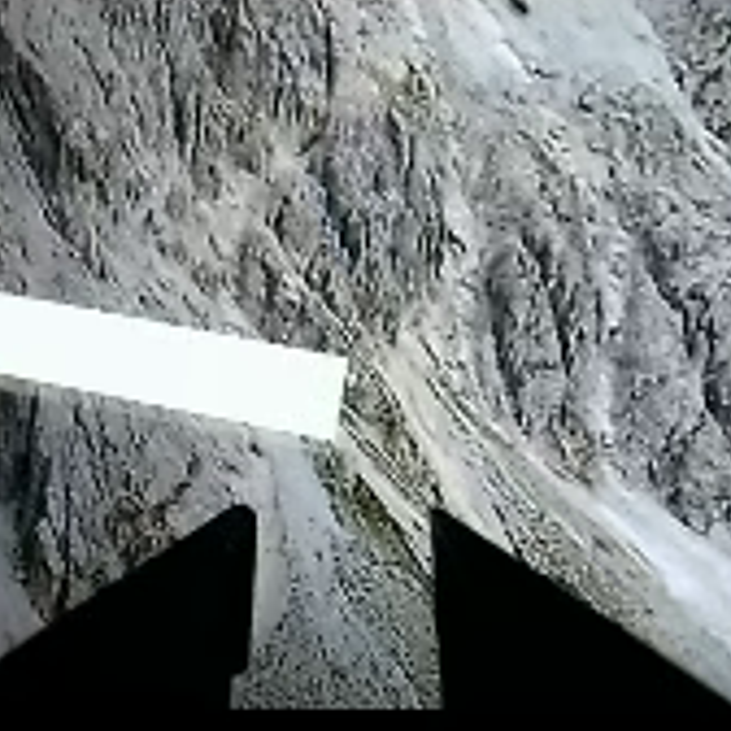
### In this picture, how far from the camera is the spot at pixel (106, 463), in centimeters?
Approx. 39.8 cm.

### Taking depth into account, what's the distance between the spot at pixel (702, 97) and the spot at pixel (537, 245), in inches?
Approx. 2.9 in.

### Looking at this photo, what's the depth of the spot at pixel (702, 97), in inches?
Approx. 13.8 in.

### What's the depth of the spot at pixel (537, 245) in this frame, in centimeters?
Approx. 36.3 cm.

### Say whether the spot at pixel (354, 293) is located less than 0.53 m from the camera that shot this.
Yes.

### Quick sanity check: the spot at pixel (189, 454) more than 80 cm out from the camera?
No.

